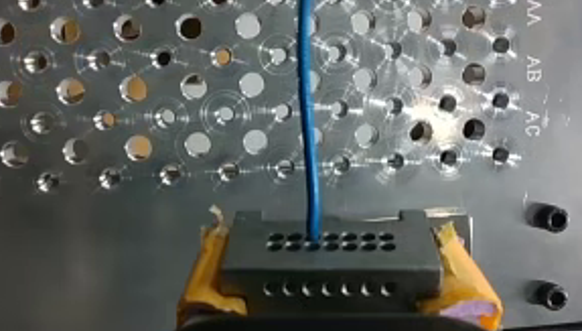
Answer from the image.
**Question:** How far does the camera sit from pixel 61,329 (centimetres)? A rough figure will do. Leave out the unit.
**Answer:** 22

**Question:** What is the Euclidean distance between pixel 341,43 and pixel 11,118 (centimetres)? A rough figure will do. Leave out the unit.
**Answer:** 11

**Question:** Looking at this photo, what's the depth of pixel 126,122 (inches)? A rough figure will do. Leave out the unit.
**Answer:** 8

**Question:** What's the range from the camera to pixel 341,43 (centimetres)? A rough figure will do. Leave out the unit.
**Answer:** 21

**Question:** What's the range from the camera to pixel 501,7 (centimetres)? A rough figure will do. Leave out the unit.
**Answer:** 22

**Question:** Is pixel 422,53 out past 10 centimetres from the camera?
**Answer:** Yes

